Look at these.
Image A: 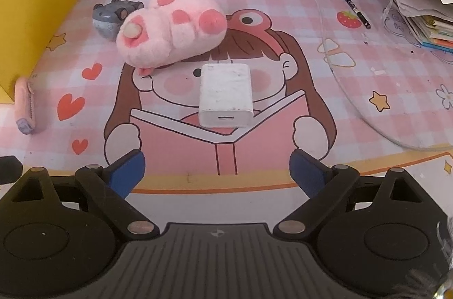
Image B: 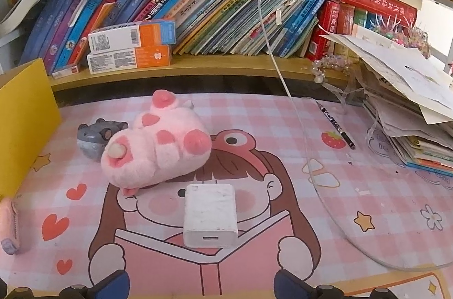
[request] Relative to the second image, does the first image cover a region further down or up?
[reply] down
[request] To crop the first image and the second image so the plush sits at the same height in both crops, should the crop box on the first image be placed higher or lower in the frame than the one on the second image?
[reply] higher
